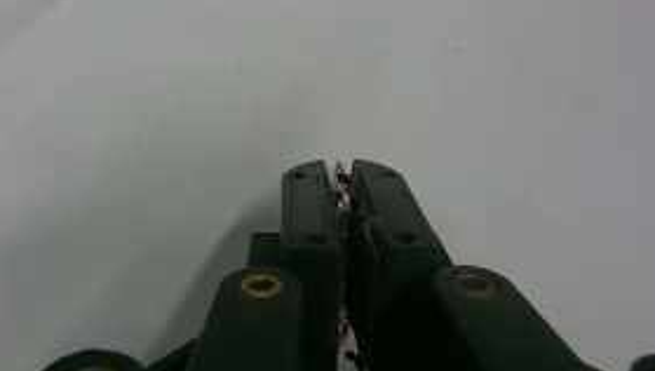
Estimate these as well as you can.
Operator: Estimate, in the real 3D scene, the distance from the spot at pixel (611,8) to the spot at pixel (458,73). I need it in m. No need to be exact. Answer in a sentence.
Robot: The distance of the spot at pixel (611,8) from the spot at pixel (458,73) is about 0.06 meters.
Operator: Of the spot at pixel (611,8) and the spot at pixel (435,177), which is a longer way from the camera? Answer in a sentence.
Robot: In terms of distance to the camera, between the spot at pixel (611,8) and the spot at pixel (435,177) the larger belongs to the spot at pixel (611,8).
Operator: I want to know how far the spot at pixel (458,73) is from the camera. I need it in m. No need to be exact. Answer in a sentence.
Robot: Looking through the camera, the spot at pixel (458,73) is about 0.14 meters away.
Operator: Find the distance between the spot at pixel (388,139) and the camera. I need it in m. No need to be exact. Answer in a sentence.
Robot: The spot at pixel (388,139) lies at roughly 0.13 meters from the camera.
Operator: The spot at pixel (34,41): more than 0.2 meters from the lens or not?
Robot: no
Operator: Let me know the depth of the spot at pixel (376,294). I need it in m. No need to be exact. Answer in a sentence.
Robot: The range from the camera to the spot at pixel (376,294) is 0.08 meters.
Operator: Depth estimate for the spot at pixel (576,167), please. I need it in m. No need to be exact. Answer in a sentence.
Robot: In this image, the depth of the spot at pixel (576,167) is roughly 0.14 meters.
